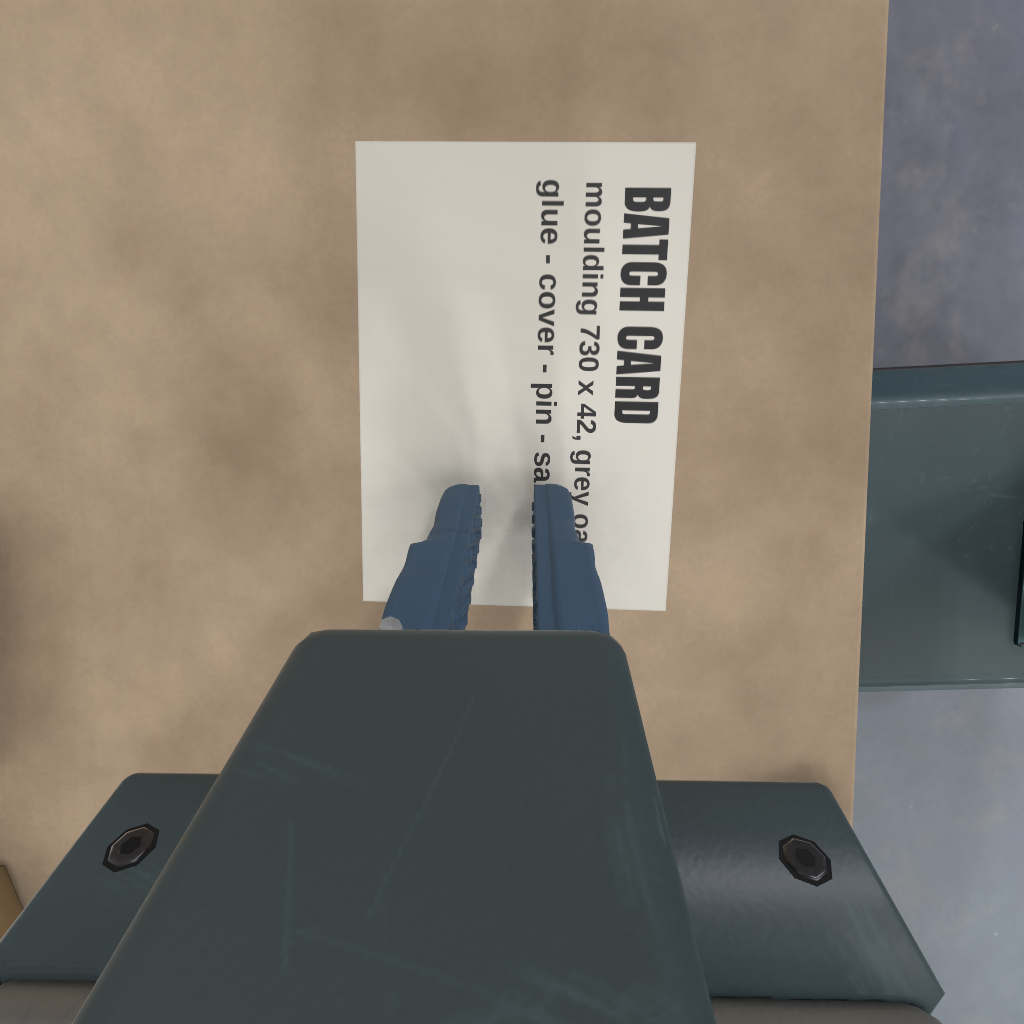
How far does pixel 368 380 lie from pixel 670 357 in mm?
99

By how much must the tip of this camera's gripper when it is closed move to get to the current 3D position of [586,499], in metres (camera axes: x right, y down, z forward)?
(0.026, -0.003, 0.009)

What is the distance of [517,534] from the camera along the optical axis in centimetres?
18.0

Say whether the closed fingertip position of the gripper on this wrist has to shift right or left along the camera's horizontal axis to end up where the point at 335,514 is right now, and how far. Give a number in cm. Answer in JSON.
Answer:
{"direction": "left", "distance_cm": 5.9}

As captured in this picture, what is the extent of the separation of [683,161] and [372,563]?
6.37 inches

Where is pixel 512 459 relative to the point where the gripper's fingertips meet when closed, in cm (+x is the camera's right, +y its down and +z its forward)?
(0.2, -1.6, 0.8)

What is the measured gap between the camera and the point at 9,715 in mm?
197

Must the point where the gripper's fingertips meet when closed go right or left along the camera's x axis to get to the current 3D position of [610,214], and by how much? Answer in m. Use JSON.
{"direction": "right", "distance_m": 0.032}

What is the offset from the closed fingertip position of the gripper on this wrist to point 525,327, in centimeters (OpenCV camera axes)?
(0.6, -5.8, 0.2)

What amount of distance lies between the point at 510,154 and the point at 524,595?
0.461 ft

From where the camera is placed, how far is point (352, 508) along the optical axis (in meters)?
0.182

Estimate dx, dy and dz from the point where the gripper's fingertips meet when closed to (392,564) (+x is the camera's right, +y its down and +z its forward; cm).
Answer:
(-4.0, 1.9, 1.5)

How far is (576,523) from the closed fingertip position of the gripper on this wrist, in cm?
2.6

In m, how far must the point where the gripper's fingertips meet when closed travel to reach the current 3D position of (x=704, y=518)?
0.067

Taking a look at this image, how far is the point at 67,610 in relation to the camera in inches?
7.51

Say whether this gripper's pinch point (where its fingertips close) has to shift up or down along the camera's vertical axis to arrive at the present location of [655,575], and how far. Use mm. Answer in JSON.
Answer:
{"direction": "down", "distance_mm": 23}

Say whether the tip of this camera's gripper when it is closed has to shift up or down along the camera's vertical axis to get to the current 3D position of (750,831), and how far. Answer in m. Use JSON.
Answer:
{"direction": "down", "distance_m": 0.034}

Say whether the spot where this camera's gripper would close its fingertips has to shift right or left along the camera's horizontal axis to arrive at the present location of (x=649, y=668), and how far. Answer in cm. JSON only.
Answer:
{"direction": "right", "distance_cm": 5.0}

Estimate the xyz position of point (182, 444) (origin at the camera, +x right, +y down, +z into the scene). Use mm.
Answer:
(-112, -23, 181)

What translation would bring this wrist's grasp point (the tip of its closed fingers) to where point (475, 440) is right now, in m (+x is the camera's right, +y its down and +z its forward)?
(-0.011, -0.023, 0.008)
